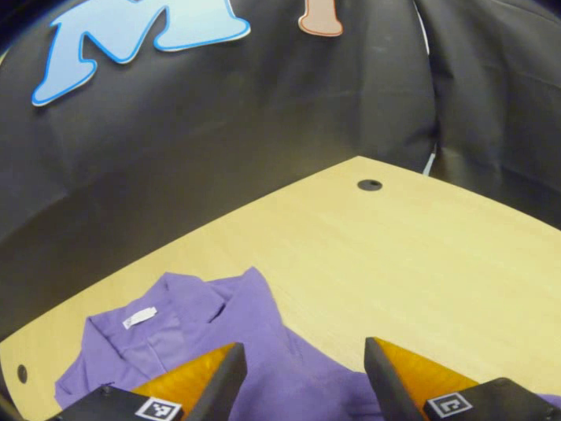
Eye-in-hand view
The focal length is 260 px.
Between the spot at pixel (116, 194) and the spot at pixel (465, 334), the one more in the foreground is the spot at pixel (465, 334).
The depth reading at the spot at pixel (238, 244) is 419 mm.
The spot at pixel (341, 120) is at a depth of 600 mm.
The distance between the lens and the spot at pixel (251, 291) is 299 mm.
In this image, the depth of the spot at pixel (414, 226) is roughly 376 mm.
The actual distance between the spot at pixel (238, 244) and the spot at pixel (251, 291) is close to 134 mm.
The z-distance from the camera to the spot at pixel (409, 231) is 367 mm.
